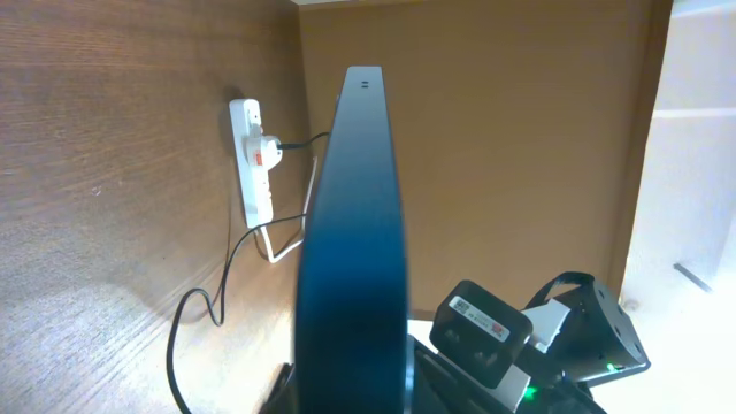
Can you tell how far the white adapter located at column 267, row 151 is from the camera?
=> about 55.8 cm
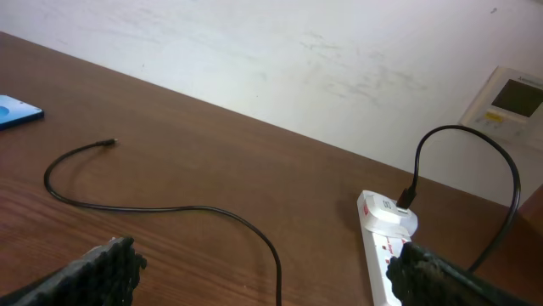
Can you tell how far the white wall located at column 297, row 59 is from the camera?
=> about 56.1 cm
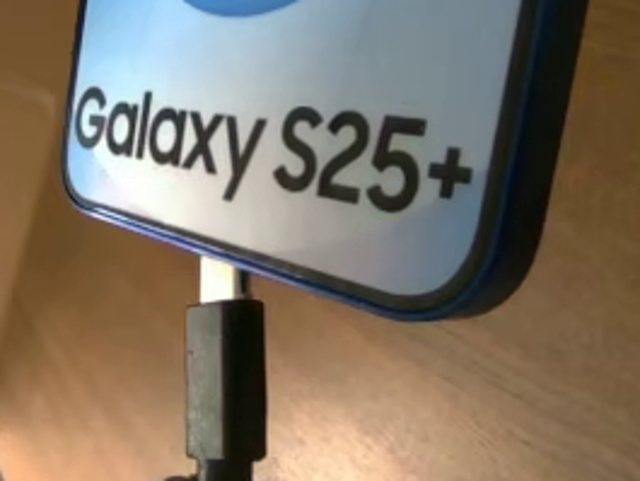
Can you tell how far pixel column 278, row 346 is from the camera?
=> about 49.6 cm
